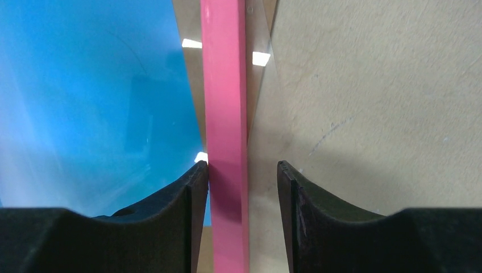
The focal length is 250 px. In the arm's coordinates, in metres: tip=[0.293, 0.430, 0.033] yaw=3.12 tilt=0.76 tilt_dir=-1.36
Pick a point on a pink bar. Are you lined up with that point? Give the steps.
Pink bar: at (221, 11)
Spot straight below the gripper: (243, 165)
Offset right in the image ≈ -0.009 m
Offset up in the image ≈ 0.085 m
Image right, in the arm's axes = (cos(yaw), sin(yaw)) = (cos(3.12), sin(3.12)) = (-1.000, 0.022)
Image up, in the arm's axes = (-sin(yaw), cos(yaw)) = (-0.022, -1.000)
Move = offset right × image right + offset up × image up = -0.009 × (-1.000, 0.022) + 0.085 × (-0.022, -1.000) = (0.007, -0.085) m
New position = tip + move = (0.293, 0.430) + (0.007, -0.085) = (0.300, 0.345) m
Length of the move = √(0.007² + (-0.085)²) = 0.085 m
Lined up (within 0.02 m)? 0.085 ≥ 0.02, so no
